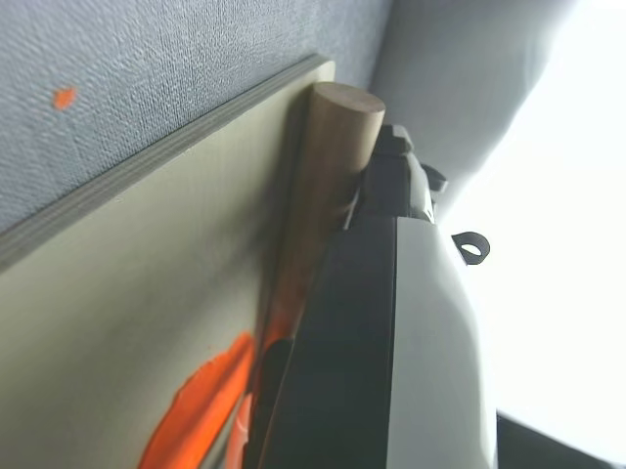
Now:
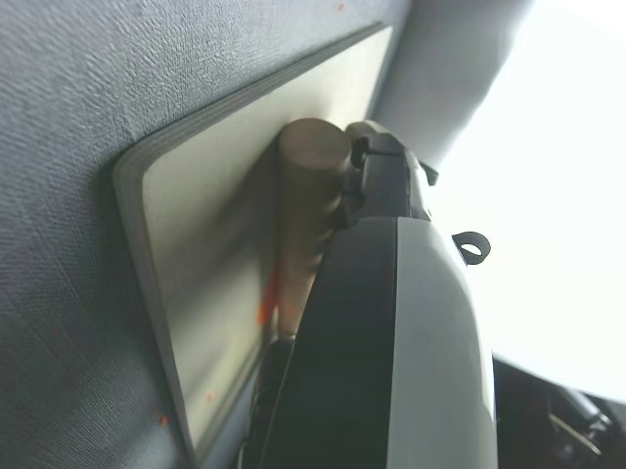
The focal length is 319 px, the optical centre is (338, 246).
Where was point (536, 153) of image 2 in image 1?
[577, 206]
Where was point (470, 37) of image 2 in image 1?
[481, 52]
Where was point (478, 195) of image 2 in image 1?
[496, 254]
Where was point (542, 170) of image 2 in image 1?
[585, 227]
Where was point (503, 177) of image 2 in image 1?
[529, 234]
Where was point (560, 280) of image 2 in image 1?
[604, 351]
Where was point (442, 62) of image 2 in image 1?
[440, 87]
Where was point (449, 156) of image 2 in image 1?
[455, 208]
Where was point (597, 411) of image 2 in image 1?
out of view
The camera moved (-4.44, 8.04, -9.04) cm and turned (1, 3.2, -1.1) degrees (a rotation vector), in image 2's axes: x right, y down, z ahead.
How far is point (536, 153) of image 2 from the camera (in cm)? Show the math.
Same point in image 1: (577, 206)
Lens distortion: too large to triangulate
Estimated depth ≈ 35.1 cm
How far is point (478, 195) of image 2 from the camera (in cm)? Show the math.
Same point in image 1: (496, 254)
Lens distortion: small
Without the rotation = (496, 254) rotated by (-1, -3.2, 1.1) degrees = (474, 262)
Shift in y = 262 - 195 = 67 px
Pixels from centre = 262 - 246 = 16 px
Depth = (focal length · move down - pixels from centre · move ahead) / shift = (319 · 8.04 - 16 · (-9.04)) / 67 = (2564.76 - (-144.64)) / 67 = 2709.4 / 67 = 40.4 cm
